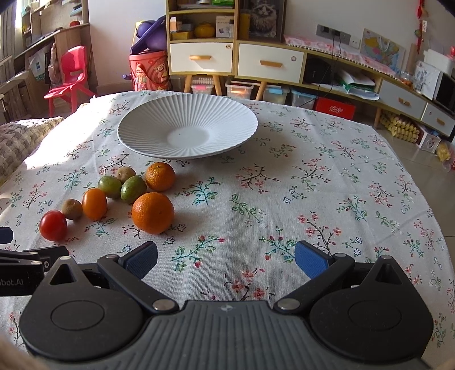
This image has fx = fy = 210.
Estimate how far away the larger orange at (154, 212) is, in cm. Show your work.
Actual span ≈ 4.2 cm
Edges: (133, 203), (172, 221)
Span in pixels = √((172 − 133)² + (221 − 203)²) = 43 px
Depth = focal length × actual span ÷ span in pixels = 210 × 4.2 ÷ 43 = 20.5 cm
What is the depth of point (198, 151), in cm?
26.7
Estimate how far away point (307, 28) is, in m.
0.991
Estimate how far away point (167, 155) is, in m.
0.243
